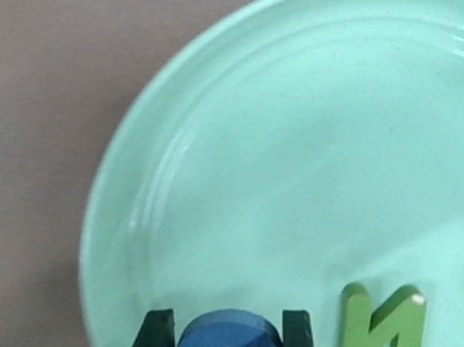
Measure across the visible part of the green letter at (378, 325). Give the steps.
Real size ≈ 3.0 cm
Opposite edges: (342, 324), (422, 328)
Size in pixels = √((422 − 342)² + (328 − 324)²) = 80 px
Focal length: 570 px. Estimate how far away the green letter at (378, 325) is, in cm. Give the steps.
Distance = focal length × real size / size in pixels = 570 × 3.0 / 80 = 21.4 cm
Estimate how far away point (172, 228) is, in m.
0.201
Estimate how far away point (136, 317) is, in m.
0.195
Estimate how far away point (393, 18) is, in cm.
18.5
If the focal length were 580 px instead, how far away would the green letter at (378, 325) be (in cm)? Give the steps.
Distance = focal length × real size / size in pixels = 580 × 3.0 / 80 = 21.8 cm
